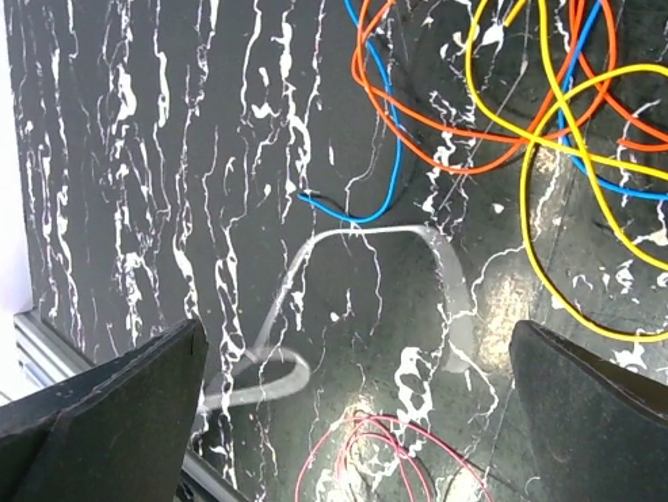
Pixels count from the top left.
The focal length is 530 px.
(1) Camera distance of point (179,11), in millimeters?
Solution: 363 millimeters
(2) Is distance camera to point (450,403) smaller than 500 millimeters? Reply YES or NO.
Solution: YES
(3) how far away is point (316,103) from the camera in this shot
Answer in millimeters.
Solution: 297 millimeters
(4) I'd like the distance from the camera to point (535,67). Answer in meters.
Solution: 0.213 meters
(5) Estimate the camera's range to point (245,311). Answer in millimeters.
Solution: 378 millimeters
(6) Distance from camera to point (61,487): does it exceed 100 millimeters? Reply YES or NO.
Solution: NO
